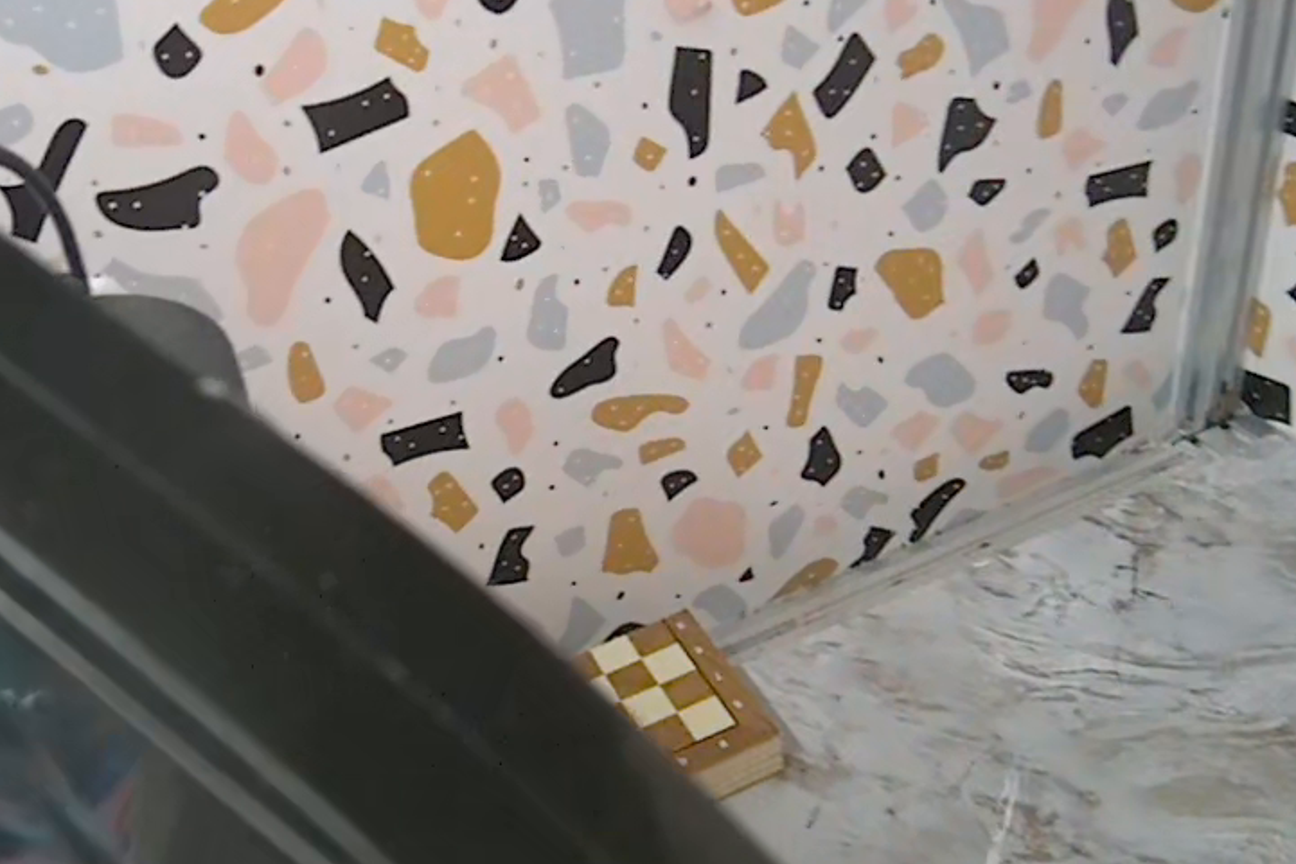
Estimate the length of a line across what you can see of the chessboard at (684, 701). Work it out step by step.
True size ~ 12.3 cm
Edge pixels: (628, 633), (752, 782)
Size in the image = sqrt((752 - 628)**2 + (782 - 633)**2) = 194 px
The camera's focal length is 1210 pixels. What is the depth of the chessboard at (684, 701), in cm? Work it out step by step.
Distance = focal length * true size / size in the image = 1210 * 12.3 / 194 = 76.7 cm
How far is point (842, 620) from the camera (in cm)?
79.8
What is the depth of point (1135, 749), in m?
0.67
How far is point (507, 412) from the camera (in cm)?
74.4
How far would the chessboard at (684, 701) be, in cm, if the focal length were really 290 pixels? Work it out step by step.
Distance = focal length * true size / size in the image = 290 * 12.3 / 194 = 18.4 cm
